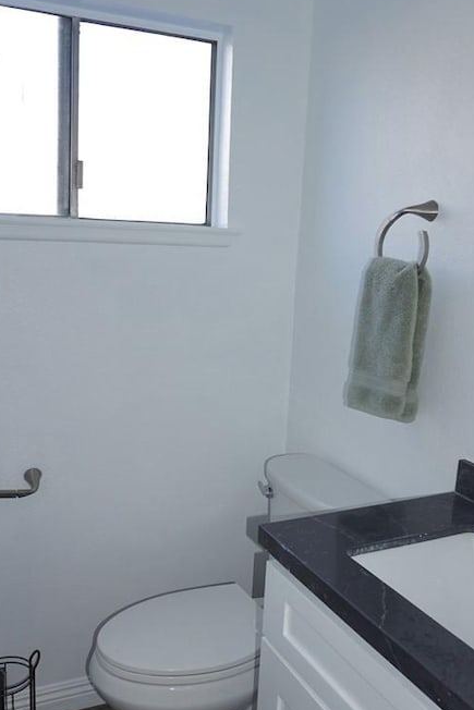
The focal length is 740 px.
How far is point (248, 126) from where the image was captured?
2195 mm

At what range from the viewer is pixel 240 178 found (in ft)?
7.25

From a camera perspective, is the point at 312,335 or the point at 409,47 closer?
the point at 409,47

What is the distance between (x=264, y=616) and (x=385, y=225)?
924 mm

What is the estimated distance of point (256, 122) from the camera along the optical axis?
2.20m

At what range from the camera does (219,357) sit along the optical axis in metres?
2.28

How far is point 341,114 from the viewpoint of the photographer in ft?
6.87

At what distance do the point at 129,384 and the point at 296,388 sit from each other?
0.55 m

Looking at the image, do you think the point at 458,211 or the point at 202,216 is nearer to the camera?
the point at 458,211

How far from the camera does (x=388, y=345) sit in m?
1.72

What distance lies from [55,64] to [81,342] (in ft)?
2.52

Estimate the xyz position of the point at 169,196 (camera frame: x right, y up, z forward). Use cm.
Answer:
(-21, 48, 225)

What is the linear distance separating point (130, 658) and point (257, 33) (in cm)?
174

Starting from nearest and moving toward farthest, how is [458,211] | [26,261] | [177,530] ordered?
1. [458,211]
2. [26,261]
3. [177,530]

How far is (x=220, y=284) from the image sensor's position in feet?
7.34

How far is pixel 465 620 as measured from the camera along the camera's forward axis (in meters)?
1.37

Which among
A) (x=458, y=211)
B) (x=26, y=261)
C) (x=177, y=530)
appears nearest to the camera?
(x=458, y=211)

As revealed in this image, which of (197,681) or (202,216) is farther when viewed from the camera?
(202,216)

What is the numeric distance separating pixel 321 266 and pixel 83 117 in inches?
31.8

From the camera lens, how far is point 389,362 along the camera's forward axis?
1.72 m

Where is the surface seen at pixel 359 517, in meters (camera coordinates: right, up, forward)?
(0.25, -0.33, 1.51)

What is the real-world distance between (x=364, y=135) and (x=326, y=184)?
0.71ft

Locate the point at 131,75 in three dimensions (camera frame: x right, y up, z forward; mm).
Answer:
(-305, 806, 2142)
